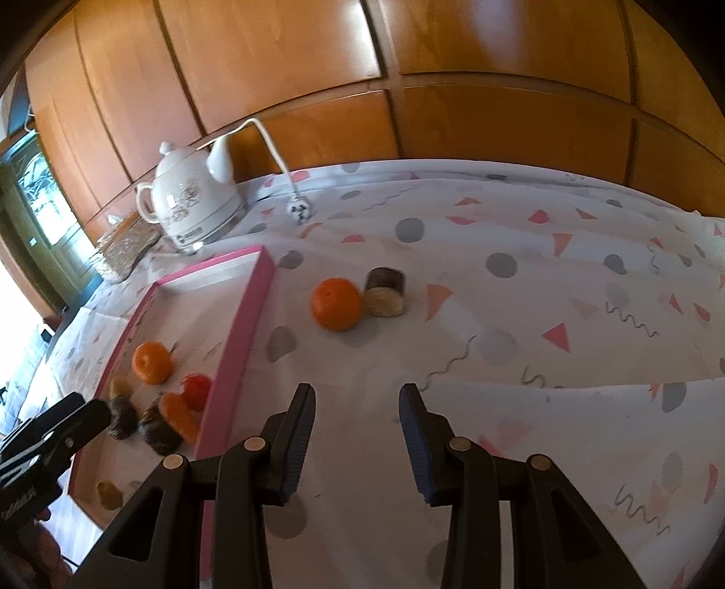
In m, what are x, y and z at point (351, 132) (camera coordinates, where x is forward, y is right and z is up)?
(0.366, -0.007, 0.286)

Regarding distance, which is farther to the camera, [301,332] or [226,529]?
[301,332]

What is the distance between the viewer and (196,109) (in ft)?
1.213

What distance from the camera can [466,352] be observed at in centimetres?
17.9

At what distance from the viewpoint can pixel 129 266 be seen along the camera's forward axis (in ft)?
1.541

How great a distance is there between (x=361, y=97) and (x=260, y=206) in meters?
0.247

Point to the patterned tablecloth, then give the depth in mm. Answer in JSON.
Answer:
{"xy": [521, 227], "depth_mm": 244}

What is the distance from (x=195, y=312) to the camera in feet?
0.890

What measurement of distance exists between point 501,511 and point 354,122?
47.5 cm

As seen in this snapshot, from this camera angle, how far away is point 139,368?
19.2cm

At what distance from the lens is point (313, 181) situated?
40.5cm

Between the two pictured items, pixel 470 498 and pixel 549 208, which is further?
pixel 549 208

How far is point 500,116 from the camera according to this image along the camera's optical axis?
27.5cm

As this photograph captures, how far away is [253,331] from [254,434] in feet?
0.296

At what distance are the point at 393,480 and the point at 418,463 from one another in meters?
0.070

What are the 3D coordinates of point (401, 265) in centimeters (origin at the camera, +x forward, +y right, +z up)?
(24.9, 4.1, 4.6)

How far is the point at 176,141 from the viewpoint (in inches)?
16.99

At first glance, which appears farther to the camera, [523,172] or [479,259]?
[523,172]
